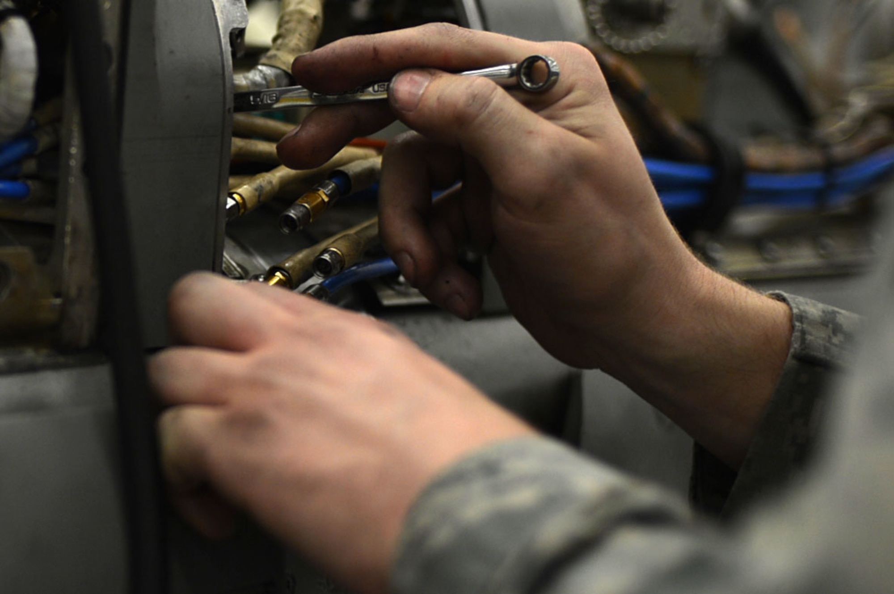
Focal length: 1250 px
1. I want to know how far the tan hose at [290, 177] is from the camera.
53.6 cm, roughly.
